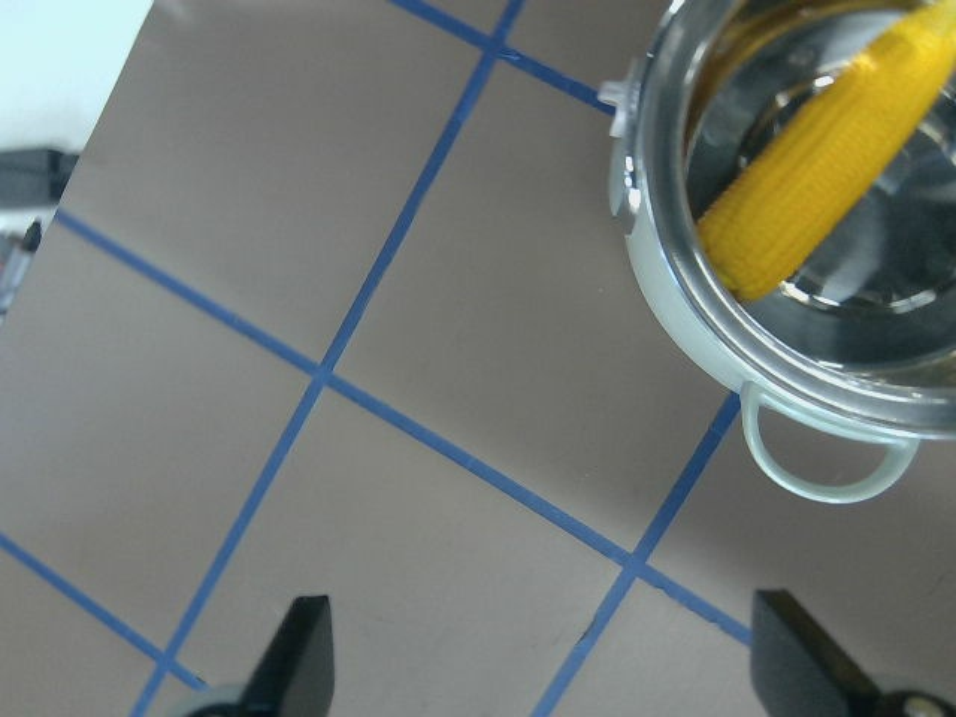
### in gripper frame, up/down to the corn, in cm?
12.9 up

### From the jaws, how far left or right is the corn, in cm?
14.3 right

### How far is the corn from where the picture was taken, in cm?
31.9

